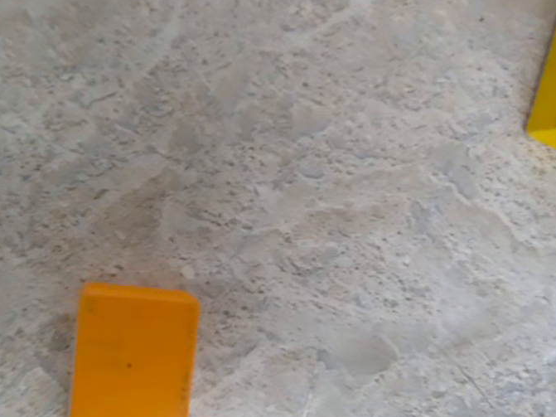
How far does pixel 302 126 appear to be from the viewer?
15.1 cm

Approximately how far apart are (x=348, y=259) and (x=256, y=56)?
0.056m

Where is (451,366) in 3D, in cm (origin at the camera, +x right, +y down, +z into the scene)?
(4.8, 4.3, 16.8)

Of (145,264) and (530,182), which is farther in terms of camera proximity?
(530,182)

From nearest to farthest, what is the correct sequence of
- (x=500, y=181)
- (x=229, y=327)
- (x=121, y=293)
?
(x=121, y=293)
(x=229, y=327)
(x=500, y=181)

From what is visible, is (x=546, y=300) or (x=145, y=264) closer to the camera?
(x=145, y=264)

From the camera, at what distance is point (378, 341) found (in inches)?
6.28

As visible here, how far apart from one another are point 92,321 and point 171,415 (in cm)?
2.8

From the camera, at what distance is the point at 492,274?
0.172m

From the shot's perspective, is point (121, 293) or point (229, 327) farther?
point (229, 327)

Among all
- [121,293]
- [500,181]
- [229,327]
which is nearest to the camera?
[121,293]

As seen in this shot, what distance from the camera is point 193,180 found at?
0.141 meters

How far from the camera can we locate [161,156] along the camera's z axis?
138 millimetres

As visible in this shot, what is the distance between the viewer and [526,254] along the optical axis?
6.90 inches

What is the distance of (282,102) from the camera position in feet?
0.488

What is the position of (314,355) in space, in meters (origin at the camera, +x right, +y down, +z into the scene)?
(0.009, 0.038, 0.153)

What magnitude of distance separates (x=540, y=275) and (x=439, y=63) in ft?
0.216

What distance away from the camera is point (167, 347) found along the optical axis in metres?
0.126

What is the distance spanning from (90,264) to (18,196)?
0.076 feet

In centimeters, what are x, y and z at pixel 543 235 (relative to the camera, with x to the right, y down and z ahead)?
(7.5, 0.8, 17.7)

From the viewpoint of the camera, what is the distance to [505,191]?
17.2 cm

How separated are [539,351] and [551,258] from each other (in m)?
0.026

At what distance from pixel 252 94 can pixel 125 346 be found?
67 mm
